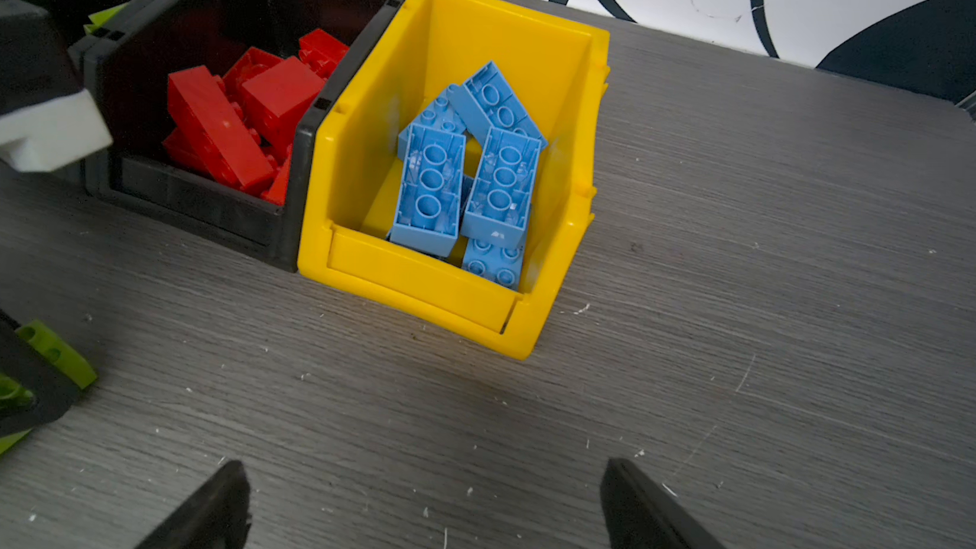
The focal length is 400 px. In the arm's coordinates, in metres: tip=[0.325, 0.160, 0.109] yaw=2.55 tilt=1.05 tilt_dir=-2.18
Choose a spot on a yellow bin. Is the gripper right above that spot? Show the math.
Yellow bin: at (441, 288)
Spot straight below the gripper: (419, 505)
Error right in the picture ≈ 0.009 m
Error up in the picture ≈ 0.080 m
Picture right, in the arm's axes = (cos(yaw), sin(yaw)) = (cos(2.55), sin(2.55)) = (-0.830, 0.558)
Picture up, in the arm's axes = (-sin(yaw), cos(yaw)) = (-0.558, -0.830)
Move = error right × picture right + error up × picture up = 0.009 × (-0.830, 0.558) + 0.080 × (-0.558, -0.830) = (-0.052, -0.061) m
Goal = tip + move = (0.325, 0.160) + (-0.052, -0.061) = (0.273, 0.099) m
Length of the move = √((-0.052)² + (-0.061)²) = 0.080 m
Lined up (within 0.02 m)? 0.080 ≥ 0.02, so no
